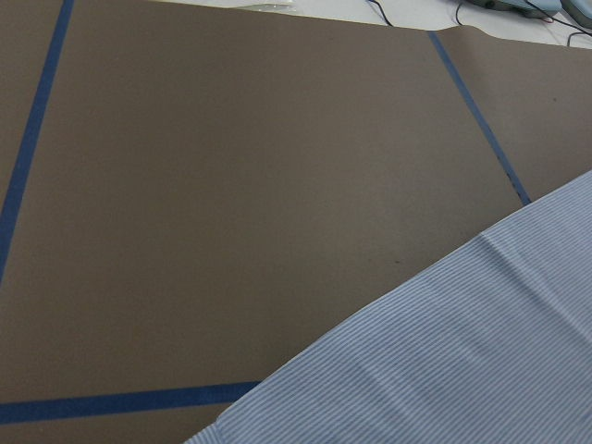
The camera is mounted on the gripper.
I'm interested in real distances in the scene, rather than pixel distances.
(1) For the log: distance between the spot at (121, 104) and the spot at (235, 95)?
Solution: It comes to 9.6 centimeters.
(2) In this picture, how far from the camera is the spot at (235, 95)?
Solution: It's about 38.7 centimeters away.
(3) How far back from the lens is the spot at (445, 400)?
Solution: The spot at (445, 400) sits about 26.0 centimeters away.
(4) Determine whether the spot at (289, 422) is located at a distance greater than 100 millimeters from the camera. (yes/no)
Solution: yes
